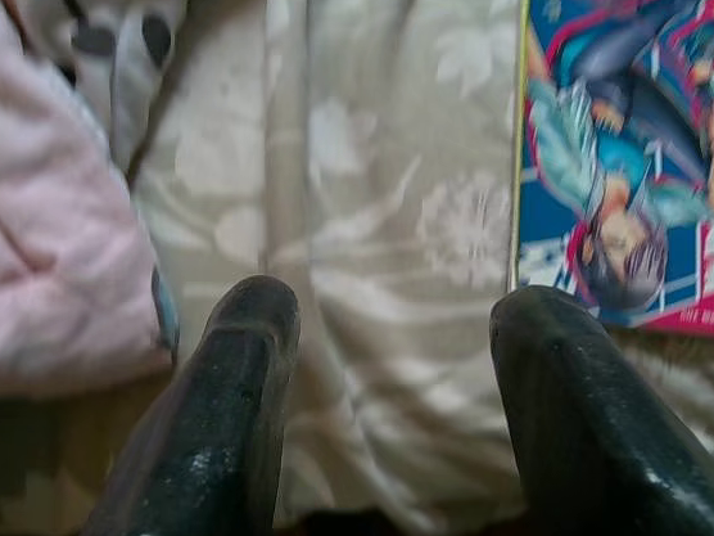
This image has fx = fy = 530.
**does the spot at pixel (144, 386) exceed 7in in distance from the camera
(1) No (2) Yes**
(2) Yes

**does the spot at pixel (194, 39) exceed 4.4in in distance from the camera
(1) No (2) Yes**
(2) Yes

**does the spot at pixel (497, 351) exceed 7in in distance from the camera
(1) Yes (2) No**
(2) No

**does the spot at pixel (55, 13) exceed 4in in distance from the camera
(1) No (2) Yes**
(2) Yes

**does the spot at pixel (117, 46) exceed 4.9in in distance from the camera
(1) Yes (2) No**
(1) Yes

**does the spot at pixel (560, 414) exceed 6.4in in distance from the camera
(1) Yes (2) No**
(2) No

